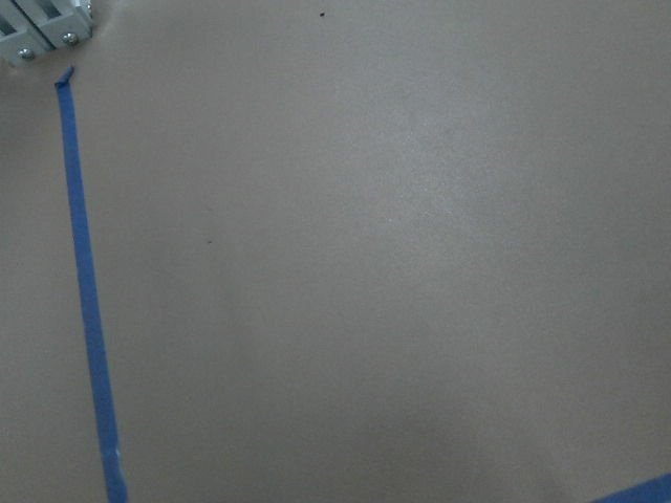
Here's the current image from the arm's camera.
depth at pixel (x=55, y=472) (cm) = 24
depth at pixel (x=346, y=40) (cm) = 32
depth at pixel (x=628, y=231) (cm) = 25
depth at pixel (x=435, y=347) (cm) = 24
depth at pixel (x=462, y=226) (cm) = 26
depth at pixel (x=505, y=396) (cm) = 23
